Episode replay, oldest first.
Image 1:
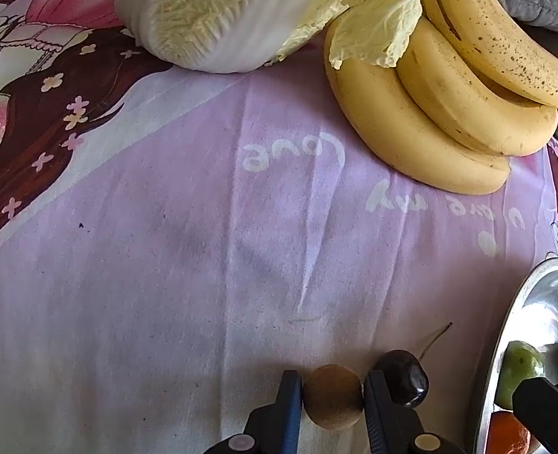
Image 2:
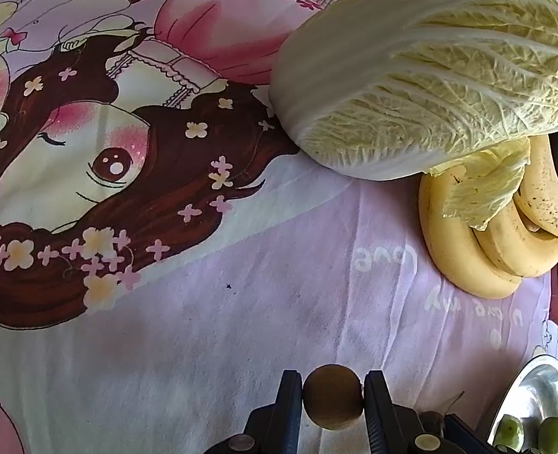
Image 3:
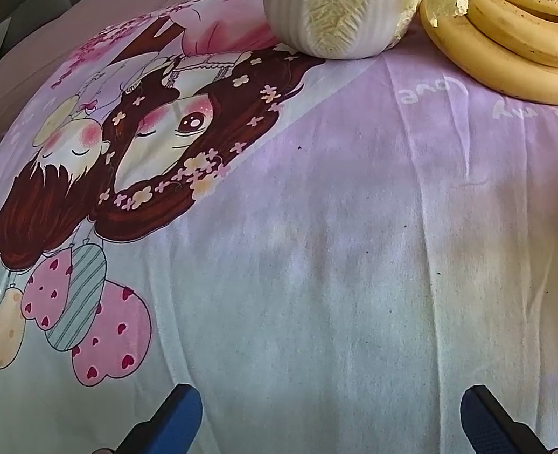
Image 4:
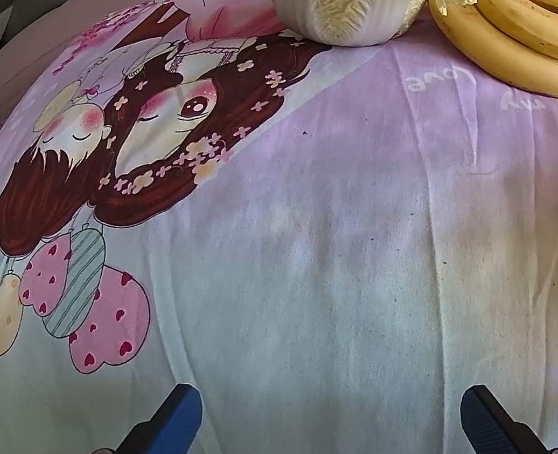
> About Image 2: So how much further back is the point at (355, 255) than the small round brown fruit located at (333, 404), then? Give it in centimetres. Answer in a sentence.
The point at (355, 255) is farther from the camera than the small round brown fruit located at (333, 404) by 8.6 cm.
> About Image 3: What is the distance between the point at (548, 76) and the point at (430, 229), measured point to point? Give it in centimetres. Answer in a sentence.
The 3D distance between the point at (548, 76) and the point at (430, 229) comes to 17.8 cm.
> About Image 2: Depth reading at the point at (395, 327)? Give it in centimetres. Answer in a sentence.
The distance between the camera and the point at (395, 327) comes out to 18.8 cm.
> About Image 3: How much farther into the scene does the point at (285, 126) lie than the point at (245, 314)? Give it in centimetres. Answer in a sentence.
From the viewpoint, the point at (285, 126) is farther than the point at (245, 314) by approximately 5.3 cm.
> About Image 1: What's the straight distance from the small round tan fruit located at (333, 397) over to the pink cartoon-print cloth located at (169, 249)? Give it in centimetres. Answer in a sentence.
Measured in 3D, the distance from the small round tan fruit located at (333, 397) to the pink cartoon-print cloth located at (169, 249) is 8.6 cm.
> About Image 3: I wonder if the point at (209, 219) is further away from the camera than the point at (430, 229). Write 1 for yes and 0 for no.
1
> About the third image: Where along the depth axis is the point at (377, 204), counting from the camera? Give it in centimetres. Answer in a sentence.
Along the camera's viewing axis, the point at (377, 204) is 17.0 cm out.
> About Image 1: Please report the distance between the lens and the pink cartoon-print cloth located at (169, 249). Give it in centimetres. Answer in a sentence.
The distance between the camera and the pink cartoon-print cloth located at (169, 249) comes out to 12.9 cm.
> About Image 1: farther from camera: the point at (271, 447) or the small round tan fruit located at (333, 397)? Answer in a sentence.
From the camera's viewpoint, the farther of the point at (271, 447) and the small round tan fruit located at (333, 397) is the small round tan fruit located at (333, 397).
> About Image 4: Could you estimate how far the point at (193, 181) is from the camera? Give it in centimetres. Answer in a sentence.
The range from the camera to the point at (193, 181) is 19.7 cm.
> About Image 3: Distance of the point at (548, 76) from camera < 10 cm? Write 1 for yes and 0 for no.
0
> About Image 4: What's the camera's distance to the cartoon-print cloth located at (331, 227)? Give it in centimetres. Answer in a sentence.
The depth of the cartoon-print cloth located at (331, 227) is 16.3 cm.
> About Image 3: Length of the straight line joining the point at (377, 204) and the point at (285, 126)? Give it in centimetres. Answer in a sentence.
The point at (377, 204) and the point at (285, 126) are 8.3 cm apart.
